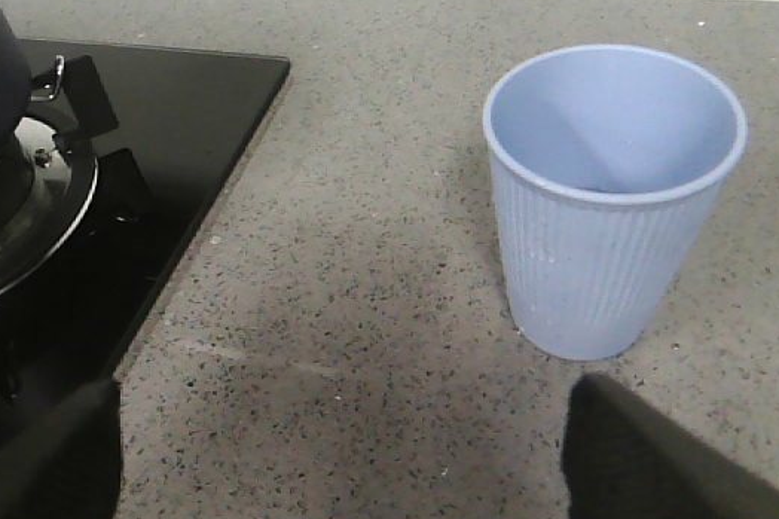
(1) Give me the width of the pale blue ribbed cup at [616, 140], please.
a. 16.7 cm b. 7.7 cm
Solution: b. 7.7 cm
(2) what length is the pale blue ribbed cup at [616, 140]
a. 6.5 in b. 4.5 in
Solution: b. 4.5 in
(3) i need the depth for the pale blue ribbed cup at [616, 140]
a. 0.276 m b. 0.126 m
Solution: a. 0.276 m
